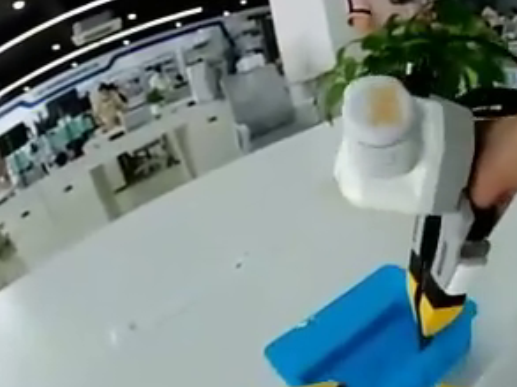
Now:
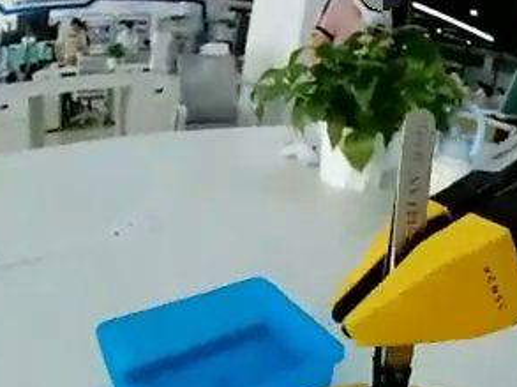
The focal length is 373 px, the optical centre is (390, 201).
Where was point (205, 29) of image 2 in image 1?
[232, 45]
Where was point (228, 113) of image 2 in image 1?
[285, 116]
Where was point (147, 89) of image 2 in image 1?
[200, 121]
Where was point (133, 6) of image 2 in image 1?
[153, 50]
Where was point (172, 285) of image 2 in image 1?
[308, 293]
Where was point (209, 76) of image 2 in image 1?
[255, 89]
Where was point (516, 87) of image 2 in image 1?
out of view
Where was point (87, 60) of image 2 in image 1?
[130, 116]
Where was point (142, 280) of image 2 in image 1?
[280, 297]
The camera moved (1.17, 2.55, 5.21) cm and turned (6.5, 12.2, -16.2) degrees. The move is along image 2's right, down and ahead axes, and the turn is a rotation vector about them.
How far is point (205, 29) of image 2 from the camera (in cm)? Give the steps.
Match in image 1: (232, 45)
Lens distortion: too large to triangulate
Depth: about 470.7 cm
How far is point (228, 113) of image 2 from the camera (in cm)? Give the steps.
Match in image 1: (285, 116)
Lens distortion: too large to triangulate
Depth: about 237.2 cm
